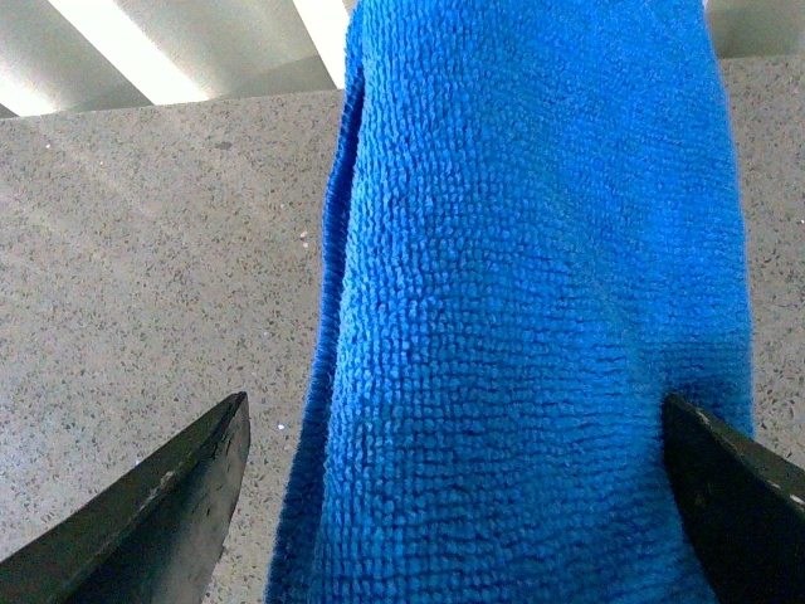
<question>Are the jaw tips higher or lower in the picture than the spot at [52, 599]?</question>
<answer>higher</answer>
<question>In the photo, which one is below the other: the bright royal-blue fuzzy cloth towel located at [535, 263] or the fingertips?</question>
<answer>the fingertips</answer>
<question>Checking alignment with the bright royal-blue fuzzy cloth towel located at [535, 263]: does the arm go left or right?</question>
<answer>right</answer>
